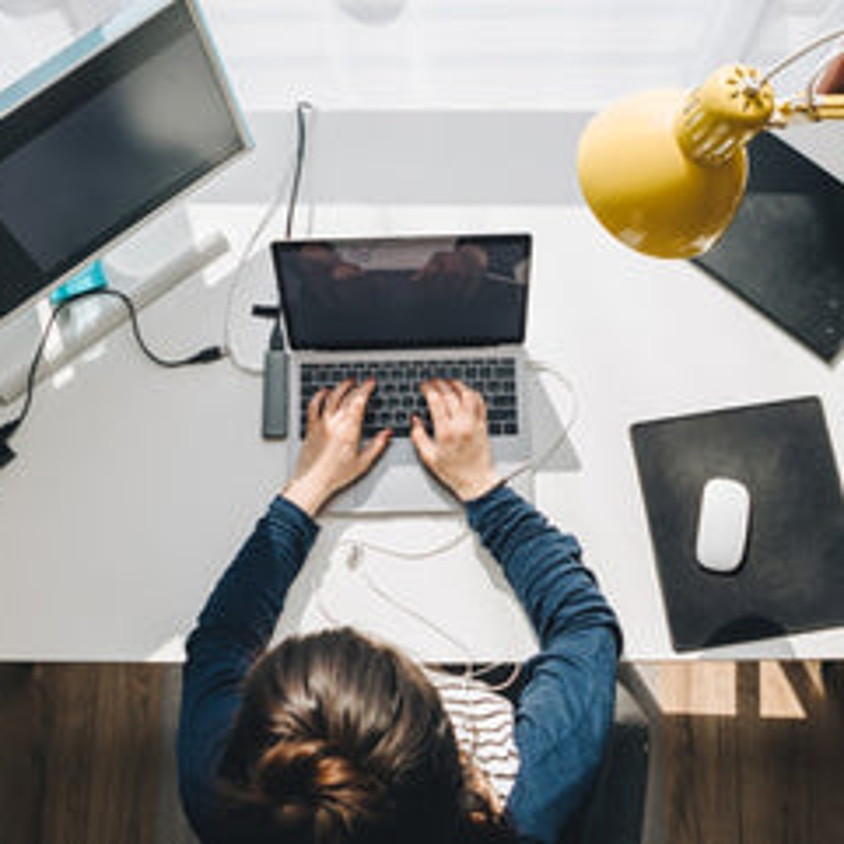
### Judging by the image, how wide do you think the laptop at pixel (407,344) is? Reply in plain English.
About 0.30 meters.

### Figure out whether the monitor stand at pixel (113,316) or the yellow desk lamp at pixel (712,127) is nearer the camera. Reply in plain English.
The yellow desk lamp.

### What's the z-distance of the laptop at pixel (407,344) from the camera? Reply in plain English.
That's 1.35 meters.

### how far between the yellow desk lamp at pixel (712,127) and the monitor stand at pixel (113,316)
Reply in plain English.
It comes to 0.78 meters.

